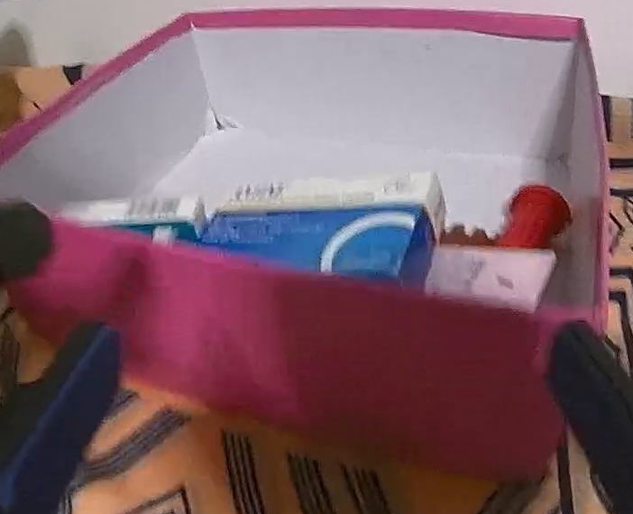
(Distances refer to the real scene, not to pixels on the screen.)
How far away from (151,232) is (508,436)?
180mm

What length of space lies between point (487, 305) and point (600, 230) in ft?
0.16

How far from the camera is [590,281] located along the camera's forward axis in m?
0.17

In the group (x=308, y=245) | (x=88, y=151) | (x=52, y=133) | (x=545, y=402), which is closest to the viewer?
(x=545, y=402)

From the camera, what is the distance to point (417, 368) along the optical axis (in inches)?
6.71

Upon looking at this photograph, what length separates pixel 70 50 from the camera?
0.53 meters

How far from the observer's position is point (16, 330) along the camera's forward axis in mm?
301

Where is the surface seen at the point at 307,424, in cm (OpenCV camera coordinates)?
(-0.4, 7.0, 22.6)

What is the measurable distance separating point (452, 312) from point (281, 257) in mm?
89

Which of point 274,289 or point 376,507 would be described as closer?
point 274,289

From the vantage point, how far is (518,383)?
0.16m

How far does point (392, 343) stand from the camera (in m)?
0.17

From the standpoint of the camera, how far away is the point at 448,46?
0.33 meters

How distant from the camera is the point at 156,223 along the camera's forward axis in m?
0.26

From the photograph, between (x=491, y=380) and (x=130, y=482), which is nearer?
(x=491, y=380)

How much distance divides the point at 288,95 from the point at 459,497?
305 mm

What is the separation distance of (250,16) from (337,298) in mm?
284

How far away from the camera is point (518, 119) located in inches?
13.57

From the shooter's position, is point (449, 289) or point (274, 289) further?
point (449, 289)

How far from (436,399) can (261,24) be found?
11.72 inches

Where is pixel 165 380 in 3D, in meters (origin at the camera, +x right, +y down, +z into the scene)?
(-0.071, 0.060, 0.254)

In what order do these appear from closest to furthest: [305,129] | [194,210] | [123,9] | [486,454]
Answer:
[486,454] < [194,210] < [305,129] < [123,9]

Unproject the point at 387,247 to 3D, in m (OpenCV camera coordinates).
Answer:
(0.026, -0.003, 0.206)
